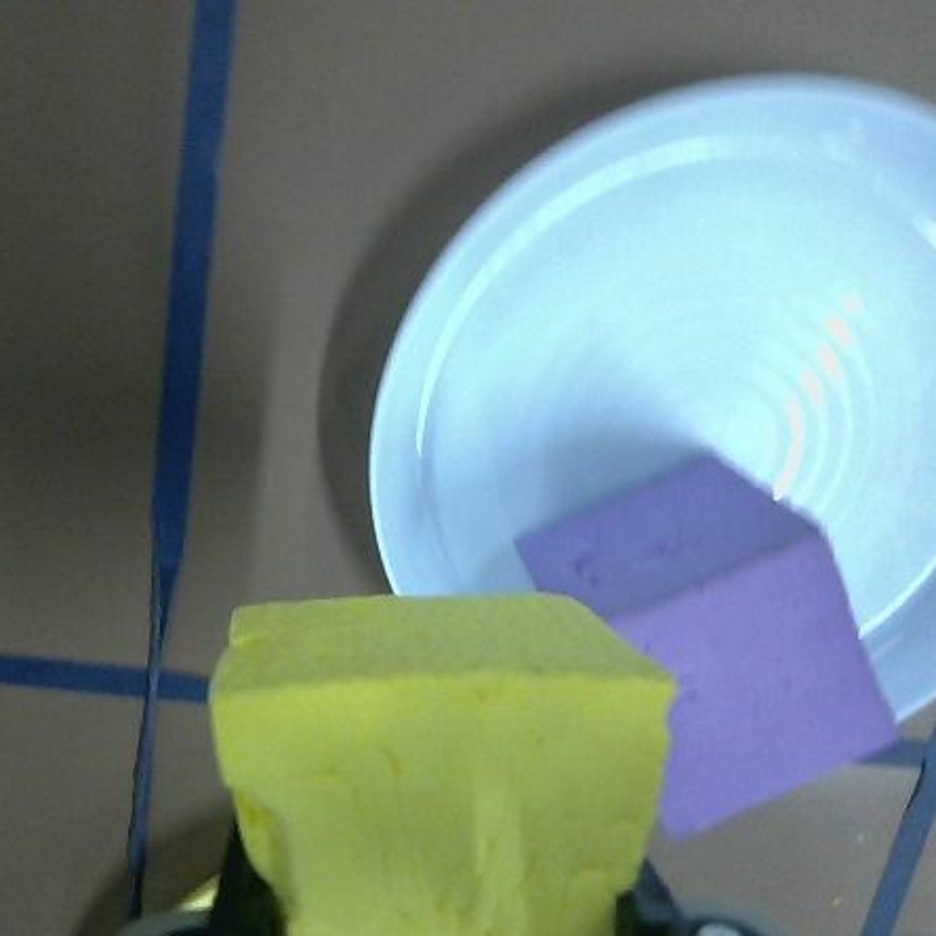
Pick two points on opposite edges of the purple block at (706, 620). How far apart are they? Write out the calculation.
Physical size ≈ 8.3 cm
Endpoints: (642, 482), (784, 789)
Size in the image = √((784 − 642)² + (789 − 482)²) = 338 px
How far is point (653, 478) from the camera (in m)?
0.265
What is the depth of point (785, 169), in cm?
23.9
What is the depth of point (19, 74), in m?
0.231
